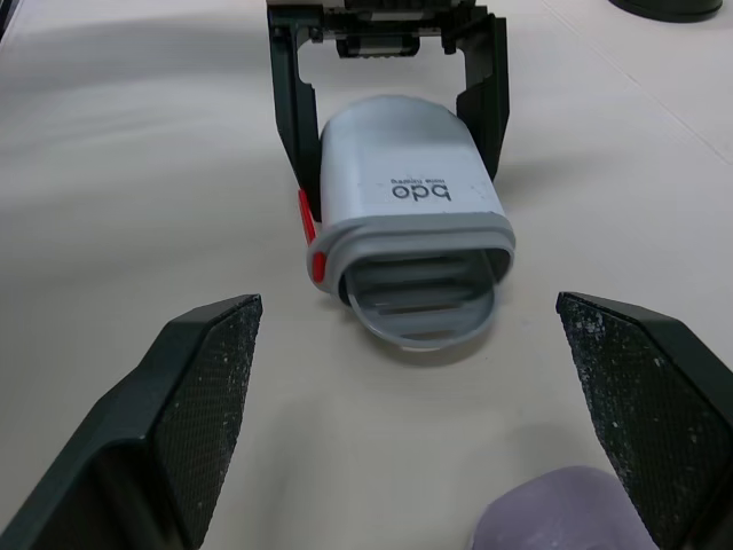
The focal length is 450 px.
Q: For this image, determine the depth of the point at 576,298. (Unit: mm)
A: About 97 millimeters.
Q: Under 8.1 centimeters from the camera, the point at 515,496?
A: no
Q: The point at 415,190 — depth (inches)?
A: I'd say 5.4 inches.
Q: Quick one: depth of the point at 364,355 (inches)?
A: I'd estimate 5.8 inches.
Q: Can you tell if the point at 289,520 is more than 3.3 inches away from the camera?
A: yes
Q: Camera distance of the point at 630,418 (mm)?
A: It's about 76 millimeters away.
